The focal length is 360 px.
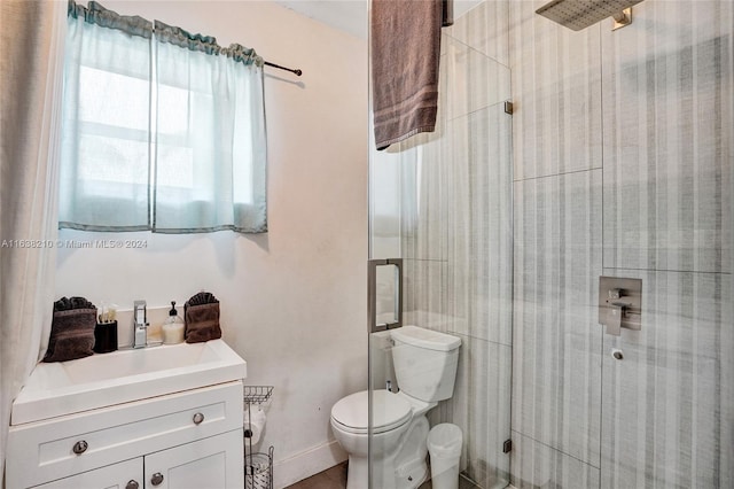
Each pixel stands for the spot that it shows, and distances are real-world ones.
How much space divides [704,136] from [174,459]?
186 centimetres

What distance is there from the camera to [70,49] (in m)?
1.35

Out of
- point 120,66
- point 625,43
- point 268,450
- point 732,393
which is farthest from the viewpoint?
point 268,450

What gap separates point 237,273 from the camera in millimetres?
1759

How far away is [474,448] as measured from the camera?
5.02 feet

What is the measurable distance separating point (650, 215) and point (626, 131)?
0.95 ft

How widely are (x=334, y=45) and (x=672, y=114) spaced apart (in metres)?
1.67

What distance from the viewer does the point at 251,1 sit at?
1.79 m

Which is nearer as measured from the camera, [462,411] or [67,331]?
[67,331]

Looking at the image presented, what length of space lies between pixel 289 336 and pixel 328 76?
1.46m

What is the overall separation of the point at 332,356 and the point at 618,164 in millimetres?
1632

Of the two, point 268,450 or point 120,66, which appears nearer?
point 120,66

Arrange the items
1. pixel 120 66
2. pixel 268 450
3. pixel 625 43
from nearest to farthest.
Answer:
1. pixel 625 43
2. pixel 120 66
3. pixel 268 450

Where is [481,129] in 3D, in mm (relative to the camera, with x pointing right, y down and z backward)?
(478, -483, -1521)

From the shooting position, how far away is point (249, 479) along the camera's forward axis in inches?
63.6

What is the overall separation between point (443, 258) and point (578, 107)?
0.74 meters

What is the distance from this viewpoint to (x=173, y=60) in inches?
61.0

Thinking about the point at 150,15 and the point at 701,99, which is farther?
the point at 150,15

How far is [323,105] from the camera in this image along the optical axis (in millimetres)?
2043

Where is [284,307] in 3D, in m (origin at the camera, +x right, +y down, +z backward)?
(-0.43, 0.33, -1.91)

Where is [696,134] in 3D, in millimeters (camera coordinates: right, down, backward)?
(943, -313, -1038)

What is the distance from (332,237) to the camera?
6.84ft

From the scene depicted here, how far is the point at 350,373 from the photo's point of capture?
7.09 feet
